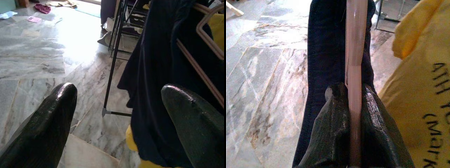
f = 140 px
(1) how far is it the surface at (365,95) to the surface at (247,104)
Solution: approx 39 inches
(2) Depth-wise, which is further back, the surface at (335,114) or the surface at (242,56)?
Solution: Looks like the surface at (242,56).
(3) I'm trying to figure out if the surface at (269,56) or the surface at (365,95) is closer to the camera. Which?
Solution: The surface at (365,95) sits closer.
